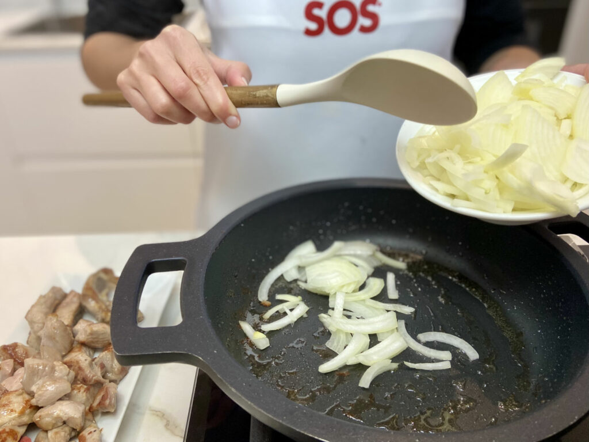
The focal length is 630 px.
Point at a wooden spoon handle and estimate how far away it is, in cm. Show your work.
Location: (232, 91)
Opposite edges: (81, 100), (274, 95)
Size in the image = sqrt((274 - 81)^2 + (100 - 95)^2) = 193 px
True size ≈ 14.9 cm
Distance from the camera = focal length * true size / size in the image = 630 * 14.9 / 193 = 48.6 cm
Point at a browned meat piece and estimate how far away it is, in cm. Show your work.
Location: (99, 294)
Opposite edges: (96, 320), (102, 269)
Size in the image = sqrt((102 - 96)^2 + (320 - 269)^2) = 51 px
True size ≈ 4.6 cm
Distance from the camera = focal length * true size / size in the image = 630 * 4.6 / 51 = 56.8 cm
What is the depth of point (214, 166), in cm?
75.3
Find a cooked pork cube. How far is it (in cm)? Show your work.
Location: (60, 415)
Opposite edges: (34, 419), (84, 411)
Size in the image = sqrt((84 - 34)^2 + (419 - 411)^2) = 51 px
True size ≈ 3.5 cm
Distance from the camera = focal length * true size / size in the image = 630 * 3.5 / 51 = 43.2 cm
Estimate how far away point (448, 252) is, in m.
0.599
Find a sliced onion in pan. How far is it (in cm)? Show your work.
Location: (362, 323)
Opposite edges: (320, 320), (396, 323)
Size in the image = sqrt((396 - 320)^2 + (323 - 320)^2) = 76 px
True size ≈ 6.2 cm
Distance from the camera = focal length * true size / size in the image = 630 * 6.2 / 76 = 51.4 cm
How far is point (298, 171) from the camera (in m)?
0.734
